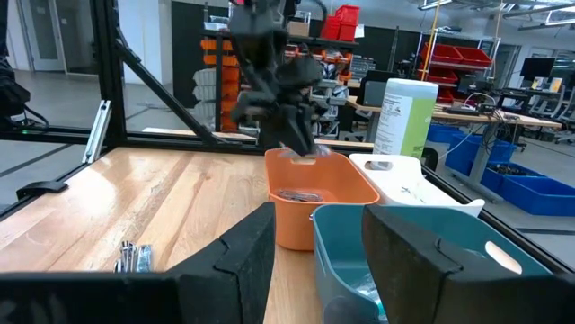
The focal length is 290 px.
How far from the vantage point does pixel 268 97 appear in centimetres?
41.3

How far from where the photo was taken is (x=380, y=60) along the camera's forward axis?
12.682 feet

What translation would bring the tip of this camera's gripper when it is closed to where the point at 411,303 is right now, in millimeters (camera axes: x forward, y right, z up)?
(-38, 19, -16)

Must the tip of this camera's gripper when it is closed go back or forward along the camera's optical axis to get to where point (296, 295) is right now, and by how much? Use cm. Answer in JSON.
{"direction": "forward", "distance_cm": 20.3}

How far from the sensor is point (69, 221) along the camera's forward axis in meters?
0.395

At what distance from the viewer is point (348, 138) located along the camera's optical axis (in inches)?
103.07

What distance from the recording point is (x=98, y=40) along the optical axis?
595 millimetres

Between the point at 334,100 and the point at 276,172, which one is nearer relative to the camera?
the point at 276,172

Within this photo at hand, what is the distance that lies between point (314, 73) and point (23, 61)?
5806 millimetres

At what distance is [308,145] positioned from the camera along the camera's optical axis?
0.439 metres

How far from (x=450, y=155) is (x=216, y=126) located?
2.661 meters

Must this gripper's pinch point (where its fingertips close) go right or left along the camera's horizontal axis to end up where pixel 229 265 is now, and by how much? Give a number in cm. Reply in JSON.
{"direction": "left", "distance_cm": 2.3}

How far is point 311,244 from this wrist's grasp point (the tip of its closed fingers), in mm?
276

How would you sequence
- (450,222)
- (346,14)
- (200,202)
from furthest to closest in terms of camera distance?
(346,14) > (200,202) > (450,222)

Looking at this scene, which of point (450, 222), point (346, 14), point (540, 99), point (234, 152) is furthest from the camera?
point (540, 99)

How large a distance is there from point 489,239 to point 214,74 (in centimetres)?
263.6

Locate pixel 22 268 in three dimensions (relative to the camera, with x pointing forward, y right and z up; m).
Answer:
(0.311, -0.288, -0.113)

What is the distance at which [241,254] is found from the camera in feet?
0.217

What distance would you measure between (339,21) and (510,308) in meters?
2.329

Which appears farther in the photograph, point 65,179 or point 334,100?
point 334,100

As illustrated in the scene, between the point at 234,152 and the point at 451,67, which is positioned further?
the point at 451,67

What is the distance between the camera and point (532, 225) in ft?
7.682

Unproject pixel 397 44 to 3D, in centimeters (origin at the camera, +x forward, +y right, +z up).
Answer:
(385.3, 144.2, 157.6)

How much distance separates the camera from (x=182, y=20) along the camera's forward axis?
3.698 meters

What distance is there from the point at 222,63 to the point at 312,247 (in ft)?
8.137

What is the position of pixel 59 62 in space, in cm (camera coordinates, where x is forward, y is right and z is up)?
(453.8, -361.6, 158.4)

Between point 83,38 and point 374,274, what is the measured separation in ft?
19.396
